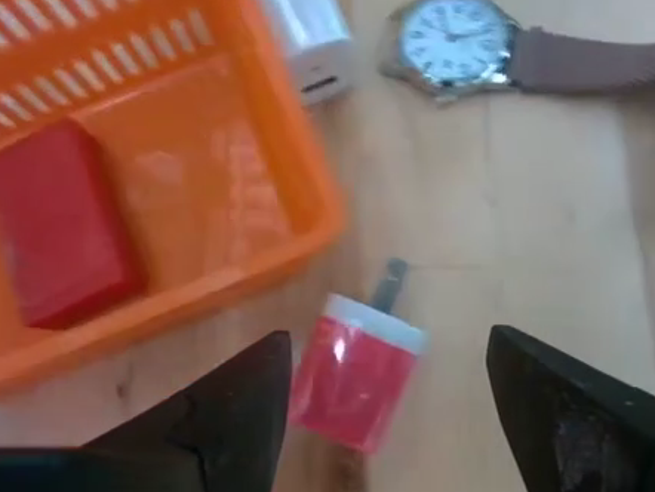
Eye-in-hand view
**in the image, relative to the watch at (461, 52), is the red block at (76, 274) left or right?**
left

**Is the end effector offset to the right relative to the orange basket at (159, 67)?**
yes

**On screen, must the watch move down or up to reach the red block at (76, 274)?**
down

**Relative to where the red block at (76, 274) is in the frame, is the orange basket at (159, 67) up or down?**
up

